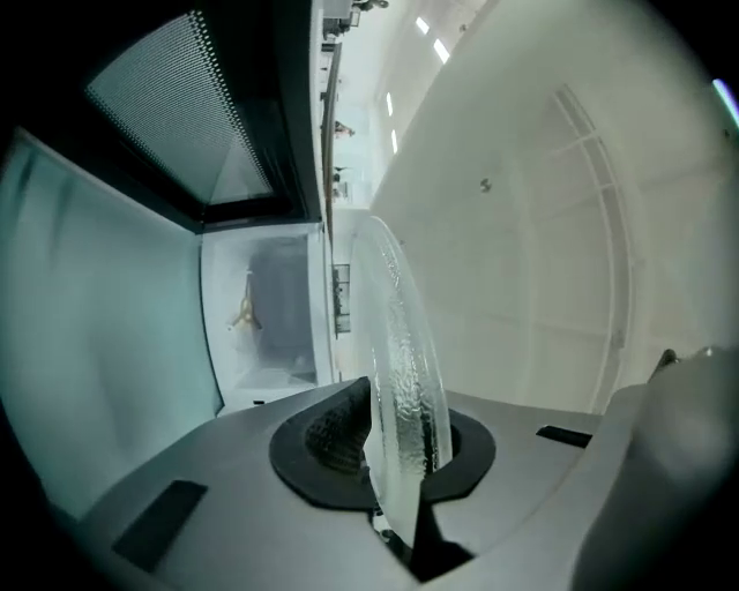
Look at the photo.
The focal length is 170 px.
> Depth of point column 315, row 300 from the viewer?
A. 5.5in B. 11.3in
B
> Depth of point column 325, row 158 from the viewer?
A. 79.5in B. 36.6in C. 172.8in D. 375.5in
B
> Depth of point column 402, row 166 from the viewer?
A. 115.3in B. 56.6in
A
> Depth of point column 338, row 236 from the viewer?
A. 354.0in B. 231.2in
B
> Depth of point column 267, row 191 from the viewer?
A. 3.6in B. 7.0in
B
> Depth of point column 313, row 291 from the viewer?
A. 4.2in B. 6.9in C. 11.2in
C
